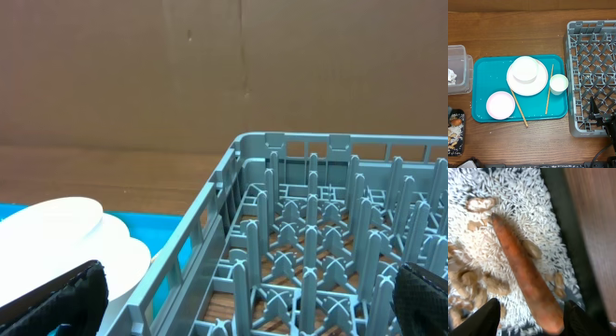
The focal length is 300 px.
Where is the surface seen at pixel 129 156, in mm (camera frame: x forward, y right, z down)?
(691, -208, -26)

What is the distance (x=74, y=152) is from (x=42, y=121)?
120mm

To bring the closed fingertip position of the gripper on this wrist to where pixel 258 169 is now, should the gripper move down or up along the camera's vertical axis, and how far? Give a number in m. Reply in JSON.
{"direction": "up", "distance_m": 0.032}

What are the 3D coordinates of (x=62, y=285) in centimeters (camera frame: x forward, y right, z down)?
(7.9, -4.0, 2.9)

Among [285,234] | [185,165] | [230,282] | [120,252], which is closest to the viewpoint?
[120,252]

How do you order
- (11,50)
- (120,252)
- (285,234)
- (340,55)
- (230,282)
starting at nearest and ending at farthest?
1. (120,252)
2. (230,282)
3. (285,234)
4. (340,55)
5. (11,50)

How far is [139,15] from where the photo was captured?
1.903 feet

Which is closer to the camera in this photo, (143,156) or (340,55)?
(340,55)

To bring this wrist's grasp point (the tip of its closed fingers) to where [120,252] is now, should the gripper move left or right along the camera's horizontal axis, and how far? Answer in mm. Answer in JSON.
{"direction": "left", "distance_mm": 96}

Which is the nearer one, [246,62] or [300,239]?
[300,239]

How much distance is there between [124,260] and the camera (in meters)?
0.257

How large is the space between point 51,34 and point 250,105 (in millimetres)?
442

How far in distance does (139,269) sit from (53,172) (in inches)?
19.40

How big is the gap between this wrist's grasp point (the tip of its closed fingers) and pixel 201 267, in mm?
208

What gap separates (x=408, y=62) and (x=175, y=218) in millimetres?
452

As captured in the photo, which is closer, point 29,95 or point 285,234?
point 285,234

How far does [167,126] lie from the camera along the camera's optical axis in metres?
0.669

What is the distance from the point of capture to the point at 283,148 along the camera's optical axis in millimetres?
451

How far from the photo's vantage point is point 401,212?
1.153 ft

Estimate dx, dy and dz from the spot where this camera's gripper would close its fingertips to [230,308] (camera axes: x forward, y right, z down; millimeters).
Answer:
(211, 0, 107)

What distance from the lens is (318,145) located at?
460mm

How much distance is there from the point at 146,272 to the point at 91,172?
1.522 ft

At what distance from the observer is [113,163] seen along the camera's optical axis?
66.5cm

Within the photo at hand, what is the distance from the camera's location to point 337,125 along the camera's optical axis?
1.836 feet

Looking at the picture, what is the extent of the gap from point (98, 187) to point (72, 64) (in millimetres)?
292

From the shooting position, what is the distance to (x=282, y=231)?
0.376 metres

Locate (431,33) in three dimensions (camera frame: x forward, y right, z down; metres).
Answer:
(0.453, 0.332, -0.214)
